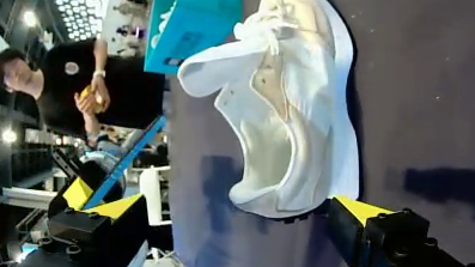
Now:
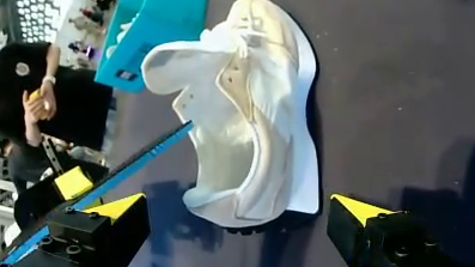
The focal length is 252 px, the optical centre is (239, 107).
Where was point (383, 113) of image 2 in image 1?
[420, 101]
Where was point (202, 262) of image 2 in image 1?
[256, 242]
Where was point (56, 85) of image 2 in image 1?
[107, 78]
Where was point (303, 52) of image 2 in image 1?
[338, 35]
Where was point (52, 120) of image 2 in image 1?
[107, 111]
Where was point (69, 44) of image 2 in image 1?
[117, 29]
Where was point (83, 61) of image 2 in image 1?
[133, 44]
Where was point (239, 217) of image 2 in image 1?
[280, 210]
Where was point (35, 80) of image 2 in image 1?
[85, 77]
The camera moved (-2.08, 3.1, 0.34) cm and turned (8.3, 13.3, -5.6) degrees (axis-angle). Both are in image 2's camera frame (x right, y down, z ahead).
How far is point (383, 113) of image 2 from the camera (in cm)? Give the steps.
Match in image 1: (420, 101)
Lens distortion: too large to triangulate
Depth by eye ≈ 20.4 cm
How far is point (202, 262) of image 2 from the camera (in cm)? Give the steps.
Match in image 1: (256, 242)
Lens distortion: too large to triangulate
Depth by eye ≈ 33.3 cm
